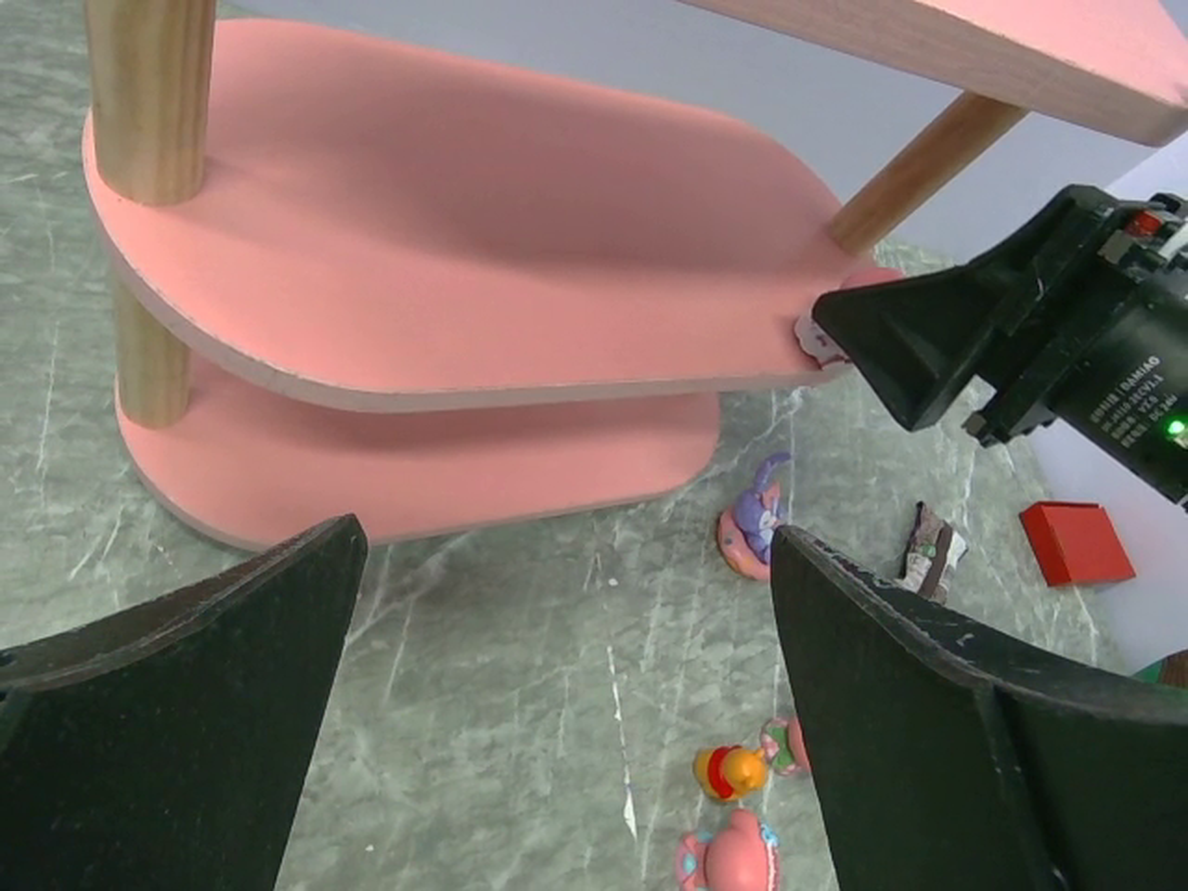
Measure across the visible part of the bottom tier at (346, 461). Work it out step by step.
True size ≈ 32.8 cm
Edge pixels: (129, 446), (677, 486)
Size in the image = √((677 − 129)² + (486 − 446)²) = 549 px
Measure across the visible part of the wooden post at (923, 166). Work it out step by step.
True size ≈ 2.8 cm
Edge pixels: (906, 147), (940, 186)
Size in the image = √((940 − 906)² + (186 − 147)²) = 52 px
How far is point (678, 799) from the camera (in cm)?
43.9
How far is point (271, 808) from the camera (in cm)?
11.0
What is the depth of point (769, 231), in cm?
39.9
